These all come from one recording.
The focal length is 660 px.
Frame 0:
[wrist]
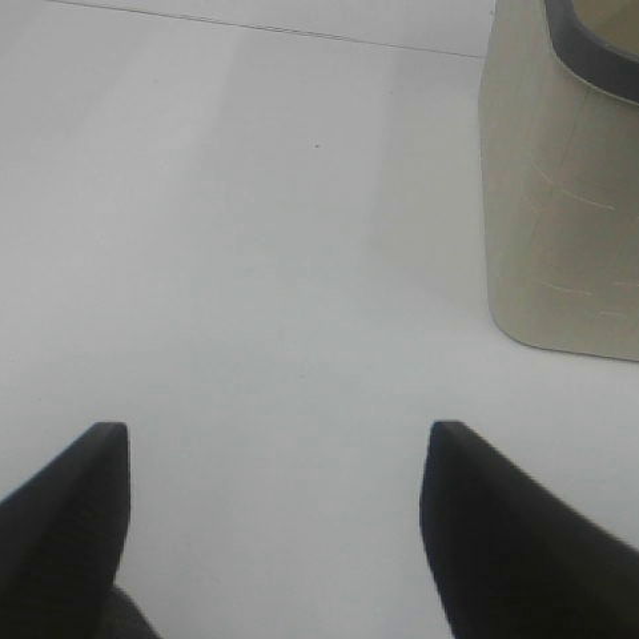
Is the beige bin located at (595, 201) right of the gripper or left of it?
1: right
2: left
1: right
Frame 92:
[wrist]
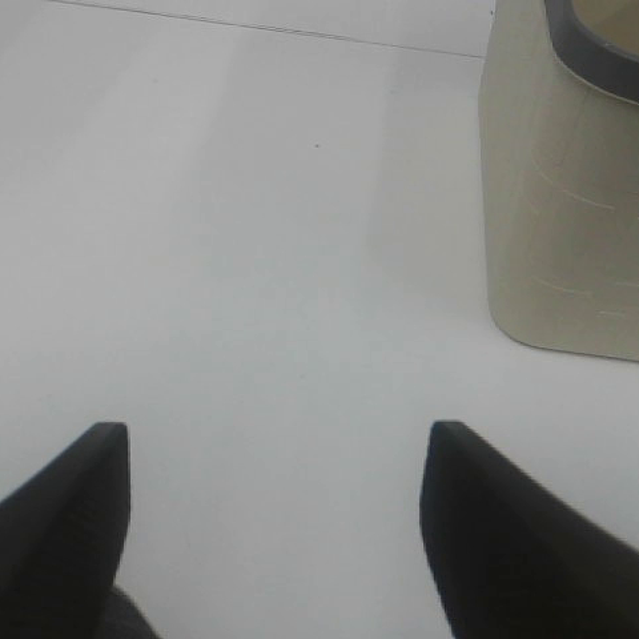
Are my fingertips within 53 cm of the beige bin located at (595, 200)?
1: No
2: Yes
2: Yes
